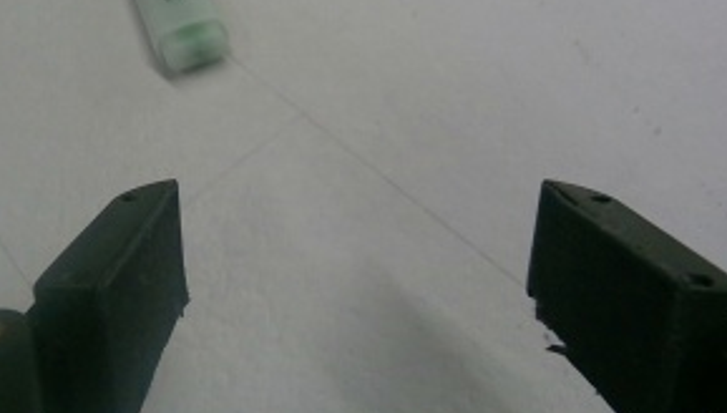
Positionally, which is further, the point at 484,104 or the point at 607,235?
the point at 484,104

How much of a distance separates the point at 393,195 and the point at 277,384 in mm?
62

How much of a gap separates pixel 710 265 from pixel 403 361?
7.9cm

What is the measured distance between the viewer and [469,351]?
141 millimetres

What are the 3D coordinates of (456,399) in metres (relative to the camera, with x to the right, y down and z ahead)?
(0.022, 0.046, 0.135)

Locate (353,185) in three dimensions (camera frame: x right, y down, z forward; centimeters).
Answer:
(-0.3, -0.6, 16.3)

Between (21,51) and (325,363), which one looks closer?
(325,363)

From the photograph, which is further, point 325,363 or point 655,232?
point 325,363

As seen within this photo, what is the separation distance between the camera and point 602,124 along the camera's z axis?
0.18 metres

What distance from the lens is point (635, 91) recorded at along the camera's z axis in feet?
0.61

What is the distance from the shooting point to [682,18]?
0.675 ft

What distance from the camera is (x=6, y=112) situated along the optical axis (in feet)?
0.56

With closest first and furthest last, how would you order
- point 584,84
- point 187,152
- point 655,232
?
point 655,232
point 187,152
point 584,84

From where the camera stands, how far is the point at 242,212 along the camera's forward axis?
0.513 ft

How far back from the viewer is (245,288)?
14.5 cm

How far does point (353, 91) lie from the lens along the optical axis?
7.11 inches

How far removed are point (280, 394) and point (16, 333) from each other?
0.262ft

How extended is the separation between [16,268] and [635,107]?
0.19 m

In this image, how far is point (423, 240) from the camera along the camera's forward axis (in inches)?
6.13

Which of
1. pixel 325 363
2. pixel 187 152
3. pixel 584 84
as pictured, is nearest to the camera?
pixel 325 363

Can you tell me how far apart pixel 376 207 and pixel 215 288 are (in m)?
0.05

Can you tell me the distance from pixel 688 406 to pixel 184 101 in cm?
15.4

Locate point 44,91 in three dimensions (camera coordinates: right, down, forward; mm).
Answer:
(-109, -39, 175)
